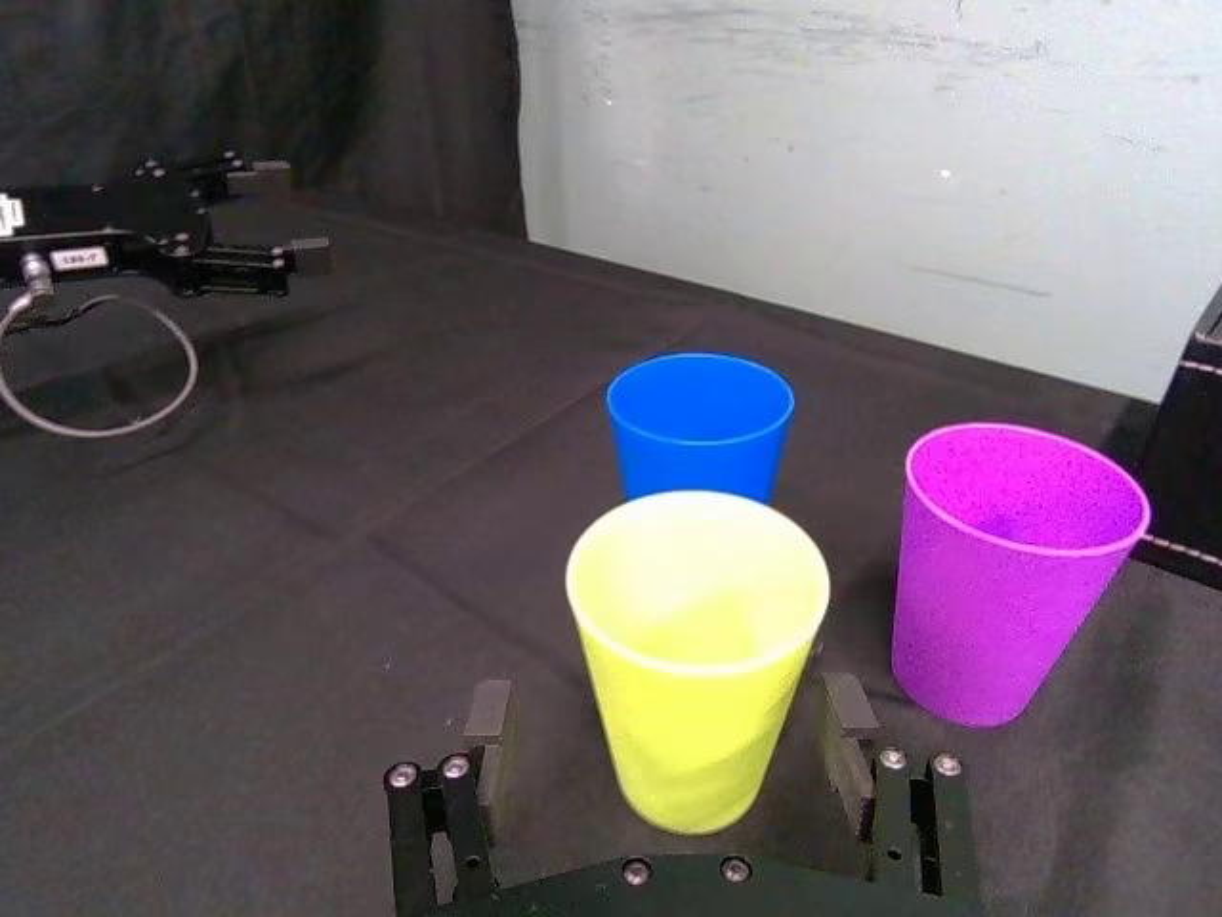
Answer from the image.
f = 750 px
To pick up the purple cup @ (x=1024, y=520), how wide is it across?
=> ~5.7 centimeters.
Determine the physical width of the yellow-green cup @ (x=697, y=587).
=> ~5.5 centimeters.
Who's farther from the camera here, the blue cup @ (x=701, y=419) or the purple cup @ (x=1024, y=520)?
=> The blue cup.
